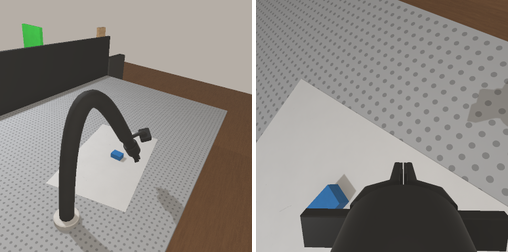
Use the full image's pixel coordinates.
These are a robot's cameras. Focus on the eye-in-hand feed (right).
Question: Moving forward 5 cm along where it's aimed, does the hand stay short of the block?
Answer: yes

Question: Compute the lateral displacement of the block from the center of the fingertips. (in centimetres)
Answer: left: 11.2 cm

